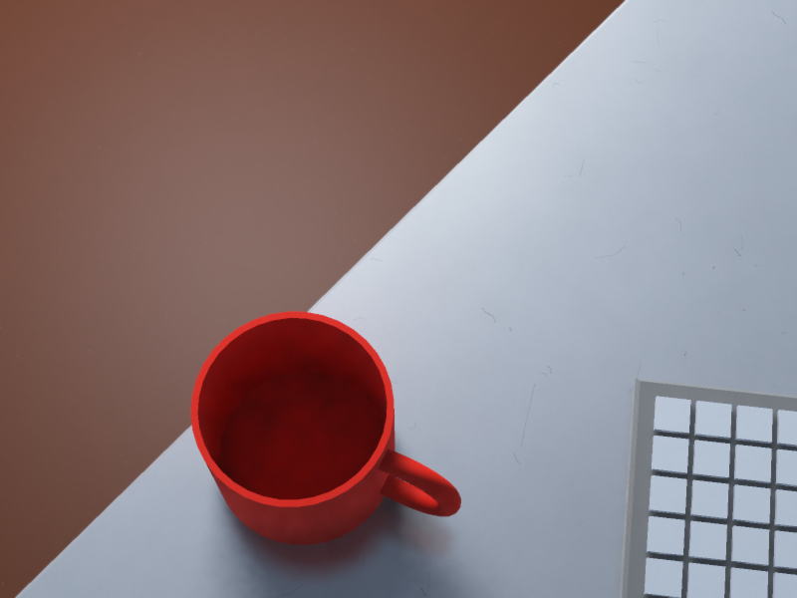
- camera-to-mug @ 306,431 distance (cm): 68.8
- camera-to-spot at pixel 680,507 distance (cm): 66.1
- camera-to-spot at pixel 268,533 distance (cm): 66.2
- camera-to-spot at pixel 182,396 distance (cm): 148.1
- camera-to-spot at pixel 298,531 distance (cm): 64.5
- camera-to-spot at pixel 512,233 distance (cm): 72.7
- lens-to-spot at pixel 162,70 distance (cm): 161.4
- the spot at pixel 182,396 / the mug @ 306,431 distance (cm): 81.4
